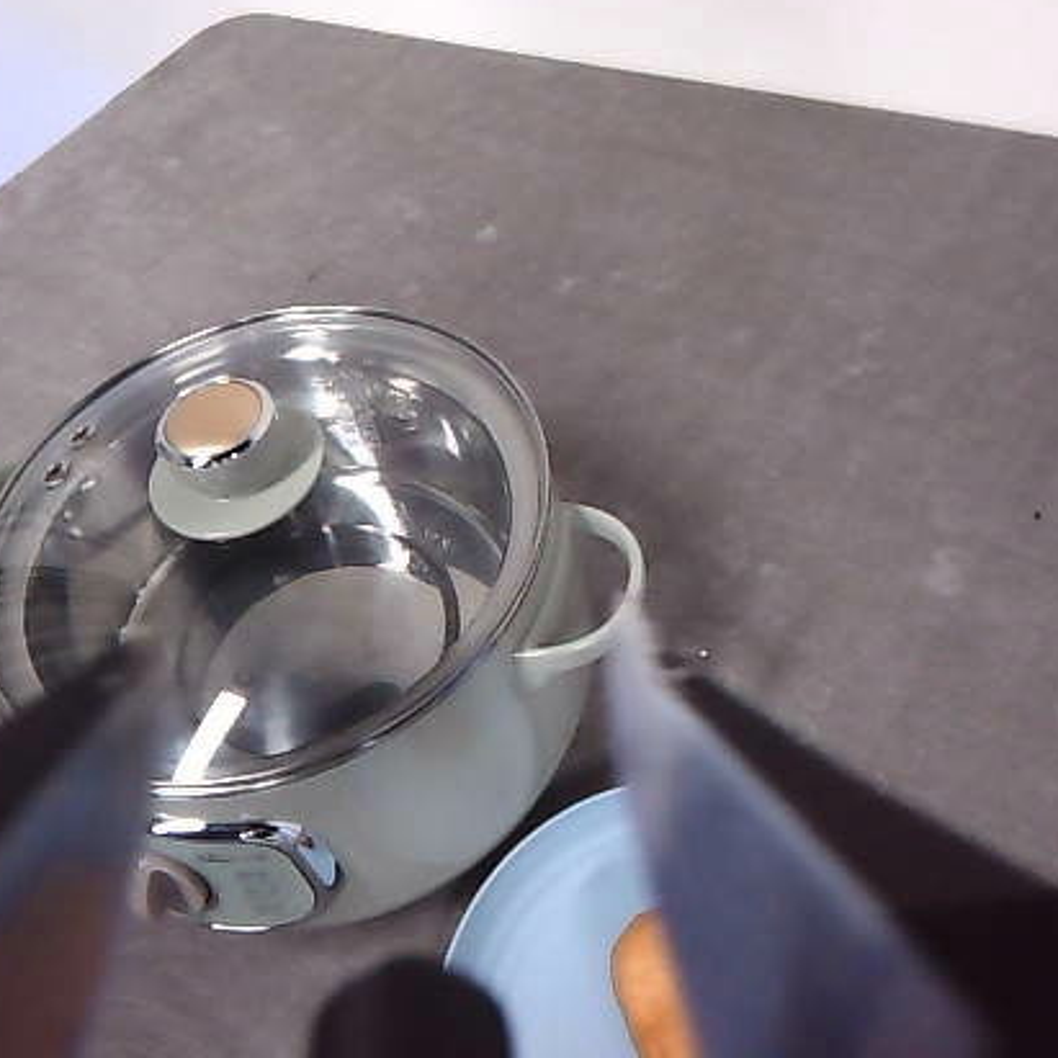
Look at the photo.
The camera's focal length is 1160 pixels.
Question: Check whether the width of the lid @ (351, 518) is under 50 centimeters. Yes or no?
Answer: yes

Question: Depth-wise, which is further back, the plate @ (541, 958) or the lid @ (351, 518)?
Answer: lid

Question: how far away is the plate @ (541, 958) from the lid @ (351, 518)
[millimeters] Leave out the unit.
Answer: 215

